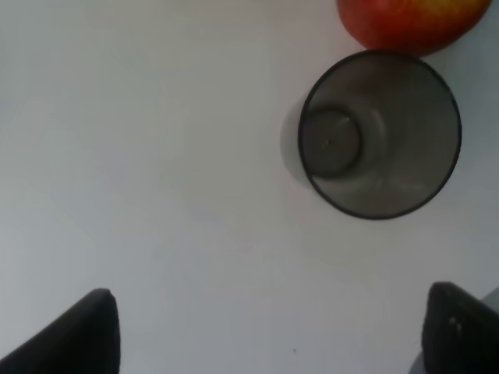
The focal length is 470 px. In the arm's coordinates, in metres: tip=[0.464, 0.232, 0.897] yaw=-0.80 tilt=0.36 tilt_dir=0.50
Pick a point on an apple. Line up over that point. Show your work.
Apple: pixel (418, 27)
Going straight down, the gripper lands at: (230, 221)
Error right in the image ≈ 0.090 m
Error up in the image ≈ 0.102 m
Image right, in the arm's axes = (cos(yaw), sin(yaw)) = (cos(-0.80), sin(-0.80)) = (0.697, -0.717)
Image up, in the arm's axes = (-sin(yaw), cos(yaw)) = (0.717, 0.697)
Move = error right × image right + error up × image up = 0.090 × (0.697, -0.717) + 0.102 × (0.717, 0.697) = (0.136, 0.007) m
Goal = tip + move = (0.464, 0.232) + (0.136, 0.007) = (0.600, 0.239) m
Distance to move = √(0.136² + 0.007²) = 0.136 m
Lined up before moving (within 0.02 m)? 0.136 ≥ 0.02, so no
